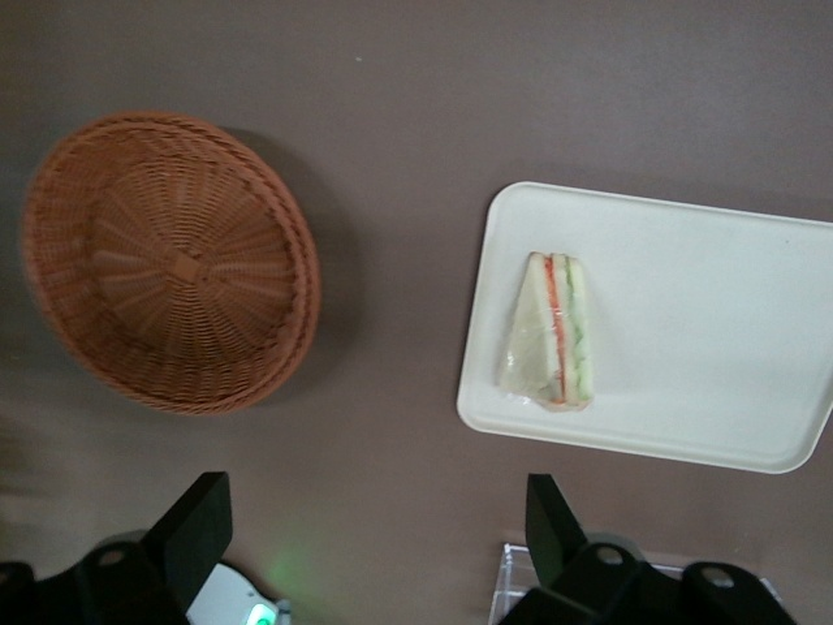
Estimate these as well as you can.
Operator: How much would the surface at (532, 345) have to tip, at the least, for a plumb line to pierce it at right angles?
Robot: 78°
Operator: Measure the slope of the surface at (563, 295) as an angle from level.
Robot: 49°
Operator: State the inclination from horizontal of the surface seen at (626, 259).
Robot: 0°
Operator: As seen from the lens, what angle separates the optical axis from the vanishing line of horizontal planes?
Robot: 71°
